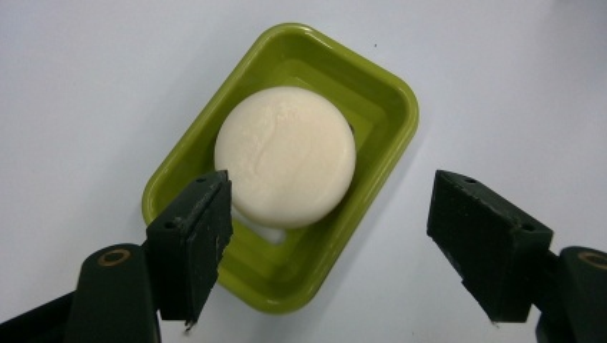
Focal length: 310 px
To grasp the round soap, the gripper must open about 62 millimetres.
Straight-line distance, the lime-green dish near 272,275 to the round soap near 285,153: 65 millimetres.
